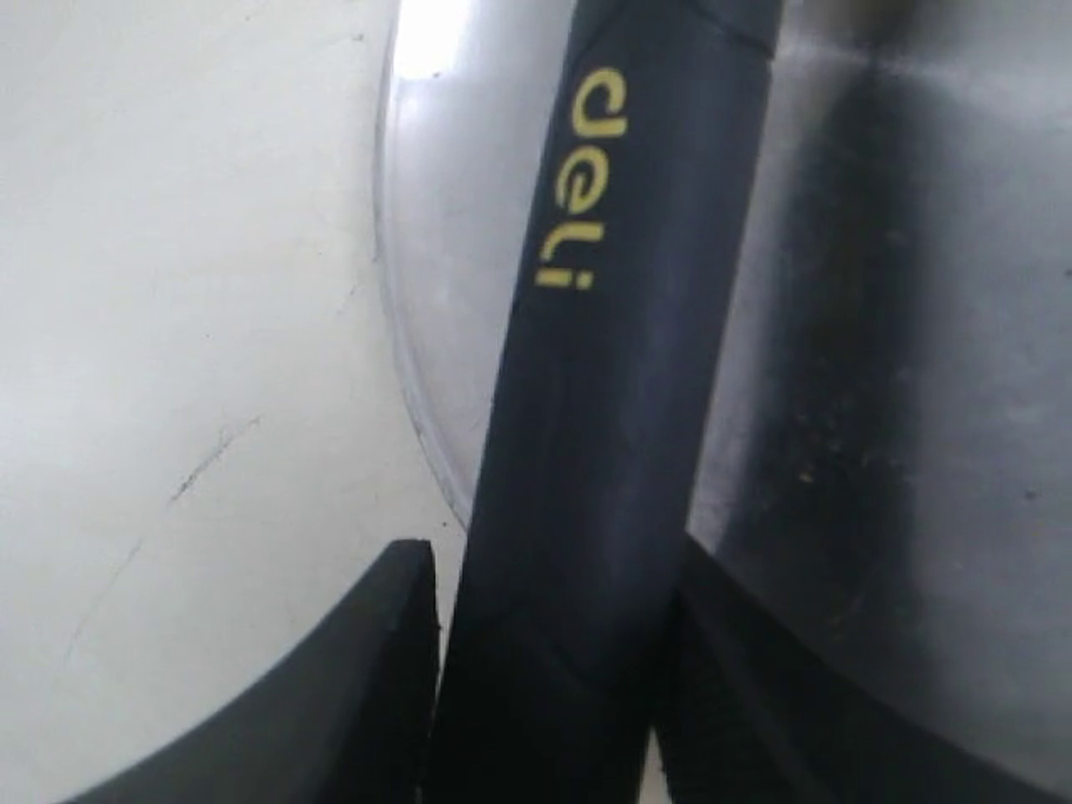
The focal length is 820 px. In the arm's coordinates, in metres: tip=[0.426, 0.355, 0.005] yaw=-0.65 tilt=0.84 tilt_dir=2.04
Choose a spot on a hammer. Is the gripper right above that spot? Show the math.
Hammer: at (590, 419)
Going straight down, the gripper lands at: (647, 572)
Offset right in the picture ≈ 0.022 m (as if seen from straight overhead; perspective puts the point's pixel left of the landing spot)
Offset up in the picture ≈ 0.028 m
Picture right, in the arm's axes = (cos(yaw), sin(yaw)) = (cos(-0.65), sin(-0.65)) = (0.796, -0.605)
Picture up, in the arm's axes = (-sin(yaw), cos(yaw)) = (0.605, 0.796)
Move = offset right × picture right + offset up × picture up = 0.022 × (0.796, -0.605) + 0.028 × (0.605, 0.796) = (0.034, 0.009) m
New position = tip + move = (0.426, 0.355) + (0.034, 0.009) = (0.460, 0.364) m
Distance to move = √(0.034² + 0.009²) = 0.035 m
Lined up (within 0.02 m)? 0.035 ≥ 0.02, so no
